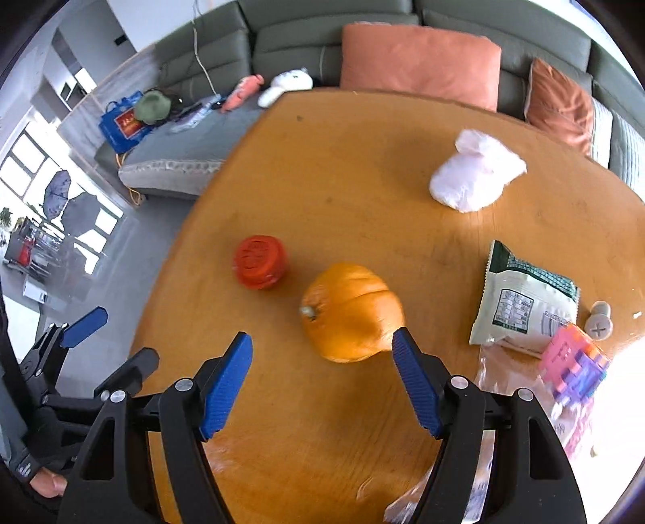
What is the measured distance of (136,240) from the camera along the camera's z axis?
1.24 m

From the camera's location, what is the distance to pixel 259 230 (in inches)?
8.51

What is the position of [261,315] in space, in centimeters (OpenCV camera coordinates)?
(-4.6, 3.4, 18.4)

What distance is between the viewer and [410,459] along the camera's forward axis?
0.12 m

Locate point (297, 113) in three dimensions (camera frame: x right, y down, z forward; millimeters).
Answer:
(-32, -207, 281)

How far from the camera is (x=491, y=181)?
0.15m

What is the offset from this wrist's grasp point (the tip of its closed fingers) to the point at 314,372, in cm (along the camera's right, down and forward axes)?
(-0.6, 3.3, 3.1)

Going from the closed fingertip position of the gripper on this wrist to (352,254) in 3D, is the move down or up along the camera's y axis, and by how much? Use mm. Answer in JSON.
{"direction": "up", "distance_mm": 49}

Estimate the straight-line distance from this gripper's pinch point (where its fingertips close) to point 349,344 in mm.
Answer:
16

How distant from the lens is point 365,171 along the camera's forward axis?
0.711ft

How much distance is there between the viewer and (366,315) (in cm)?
13.4

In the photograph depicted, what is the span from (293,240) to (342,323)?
0.306 ft

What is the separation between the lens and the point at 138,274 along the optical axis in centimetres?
112.8

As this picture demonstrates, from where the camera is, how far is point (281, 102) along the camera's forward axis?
0.30 meters

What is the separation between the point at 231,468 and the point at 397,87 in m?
0.90

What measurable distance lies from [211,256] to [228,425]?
0.15 meters

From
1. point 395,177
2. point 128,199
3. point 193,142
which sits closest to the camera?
point 395,177

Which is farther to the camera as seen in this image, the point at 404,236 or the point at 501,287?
the point at 404,236

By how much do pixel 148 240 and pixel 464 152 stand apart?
61.13 inches

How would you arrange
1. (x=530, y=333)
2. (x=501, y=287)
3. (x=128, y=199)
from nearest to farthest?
1. (x=530, y=333)
2. (x=501, y=287)
3. (x=128, y=199)

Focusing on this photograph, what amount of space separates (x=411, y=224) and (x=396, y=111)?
0.547ft

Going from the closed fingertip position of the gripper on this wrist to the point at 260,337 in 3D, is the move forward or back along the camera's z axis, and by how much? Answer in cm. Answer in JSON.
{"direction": "forward", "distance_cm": 4.9}

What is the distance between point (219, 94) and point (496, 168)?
1.25 metres

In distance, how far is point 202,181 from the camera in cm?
74.0

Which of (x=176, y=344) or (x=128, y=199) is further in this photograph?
(x=128, y=199)

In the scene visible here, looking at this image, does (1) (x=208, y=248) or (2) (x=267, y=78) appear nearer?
(1) (x=208, y=248)

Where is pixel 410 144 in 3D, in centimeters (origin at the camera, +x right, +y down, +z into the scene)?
(9.1, -12.9, 22.0)
